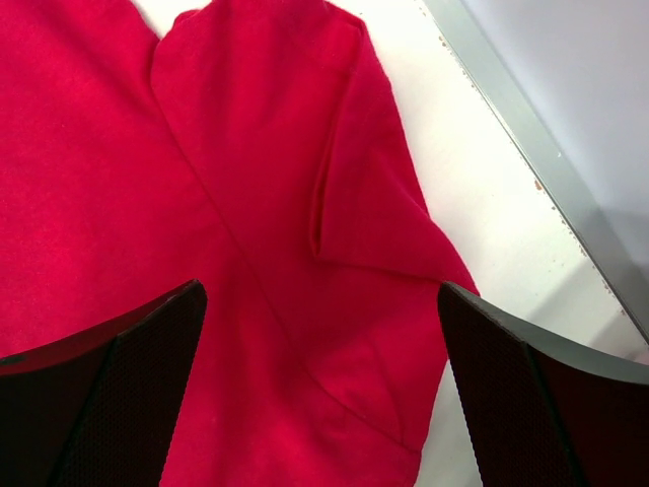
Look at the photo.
What is the direct line distance between the spot at pixel (54, 286) and the spot at pixel (331, 440) in m?
Answer: 0.135 m
What is the direct line distance between the spot at pixel (533, 181) and the spot at pixel (356, 381) in m?
Answer: 0.137 m
What is the direct line distance between the spot at pixel (436, 462) and the spot at pixel (574, 241) in m?
Answer: 0.138 m
